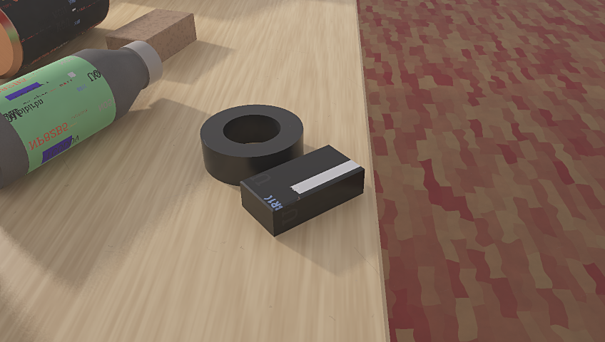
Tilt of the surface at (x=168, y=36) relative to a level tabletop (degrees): 90
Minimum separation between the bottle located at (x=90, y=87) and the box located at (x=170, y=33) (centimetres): 3.0
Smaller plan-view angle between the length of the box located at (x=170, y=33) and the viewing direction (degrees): 22
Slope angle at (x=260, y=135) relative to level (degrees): 90
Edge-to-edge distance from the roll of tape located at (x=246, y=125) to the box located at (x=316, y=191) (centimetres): 0.7
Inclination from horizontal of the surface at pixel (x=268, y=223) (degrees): 90
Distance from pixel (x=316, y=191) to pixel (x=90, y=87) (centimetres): 14.8
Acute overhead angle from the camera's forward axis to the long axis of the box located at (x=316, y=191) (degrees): 54
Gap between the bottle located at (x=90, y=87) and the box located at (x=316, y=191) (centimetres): 10.6
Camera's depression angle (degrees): 35
